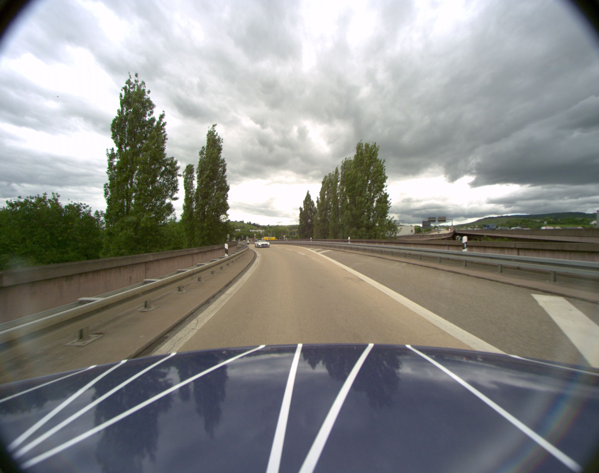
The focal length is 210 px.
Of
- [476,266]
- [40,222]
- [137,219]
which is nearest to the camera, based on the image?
[476,266]

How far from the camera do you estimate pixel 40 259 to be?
19693mm

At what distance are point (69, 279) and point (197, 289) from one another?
3.22 m

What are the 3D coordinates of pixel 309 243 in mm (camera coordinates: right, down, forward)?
(1290, 637, 31526)

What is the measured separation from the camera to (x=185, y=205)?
26136mm

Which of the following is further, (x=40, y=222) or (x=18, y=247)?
(x=40, y=222)

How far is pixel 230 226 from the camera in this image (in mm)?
27506

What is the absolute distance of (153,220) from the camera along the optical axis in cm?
1537

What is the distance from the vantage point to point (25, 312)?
10.5 ft

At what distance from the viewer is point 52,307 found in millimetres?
3531

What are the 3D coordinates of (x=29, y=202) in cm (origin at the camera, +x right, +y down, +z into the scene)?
(-2789, -372, 2163)

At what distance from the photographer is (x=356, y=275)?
8528mm

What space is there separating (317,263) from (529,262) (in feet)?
28.3

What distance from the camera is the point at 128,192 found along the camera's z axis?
48.3ft

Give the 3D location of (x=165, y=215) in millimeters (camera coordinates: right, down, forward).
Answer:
(-10446, -1827, 16225)

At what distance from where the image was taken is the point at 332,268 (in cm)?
1041

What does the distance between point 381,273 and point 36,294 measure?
9345 millimetres

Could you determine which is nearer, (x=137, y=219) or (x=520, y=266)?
(x=520, y=266)

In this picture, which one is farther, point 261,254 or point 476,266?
point 261,254

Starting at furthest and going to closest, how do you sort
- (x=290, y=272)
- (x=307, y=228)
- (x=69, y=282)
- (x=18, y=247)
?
(x=307, y=228) > (x=18, y=247) > (x=290, y=272) > (x=69, y=282)

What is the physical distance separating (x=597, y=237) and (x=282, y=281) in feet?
110

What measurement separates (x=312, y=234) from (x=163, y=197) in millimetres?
43986

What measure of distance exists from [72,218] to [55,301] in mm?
27591
